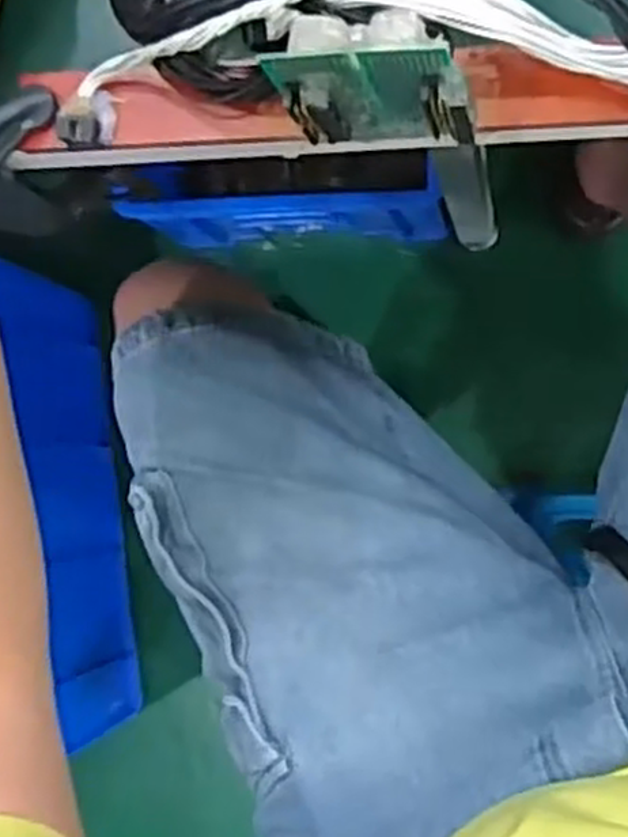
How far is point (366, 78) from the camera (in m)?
0.32
